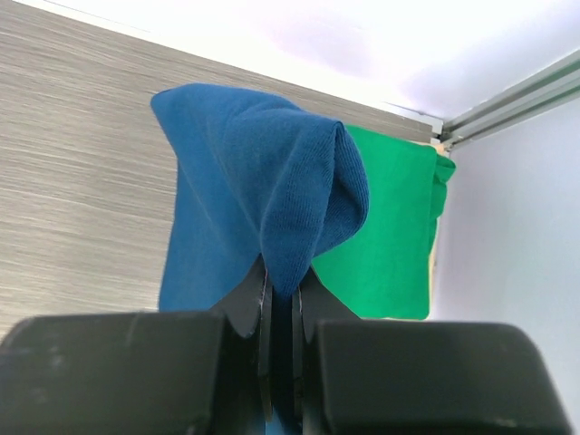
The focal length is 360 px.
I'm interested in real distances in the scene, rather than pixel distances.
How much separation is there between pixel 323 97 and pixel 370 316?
0.276 metres

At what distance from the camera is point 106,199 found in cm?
38.4

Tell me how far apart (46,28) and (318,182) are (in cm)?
44.2

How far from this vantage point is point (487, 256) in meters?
0.411

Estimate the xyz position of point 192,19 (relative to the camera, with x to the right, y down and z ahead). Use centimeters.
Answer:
(-10.9, -21.7, 38.7)

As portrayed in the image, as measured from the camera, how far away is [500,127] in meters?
0.432

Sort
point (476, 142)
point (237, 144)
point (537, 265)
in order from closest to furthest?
1. point (237, 144)
2. point (537, 265)
3. point (476, 142)

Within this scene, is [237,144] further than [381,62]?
No

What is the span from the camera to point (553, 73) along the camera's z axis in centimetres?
35.7

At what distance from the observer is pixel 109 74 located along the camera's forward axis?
397 mm

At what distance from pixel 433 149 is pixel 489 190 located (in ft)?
0.281

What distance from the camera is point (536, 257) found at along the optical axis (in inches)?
13.72

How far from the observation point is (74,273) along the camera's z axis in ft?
1.217

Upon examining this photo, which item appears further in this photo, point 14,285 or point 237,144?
point 14,285

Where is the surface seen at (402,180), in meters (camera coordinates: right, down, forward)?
(0.130, -0.042, 0.413)

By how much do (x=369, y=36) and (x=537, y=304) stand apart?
314 millimetres

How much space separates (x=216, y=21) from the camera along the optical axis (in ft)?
1.261
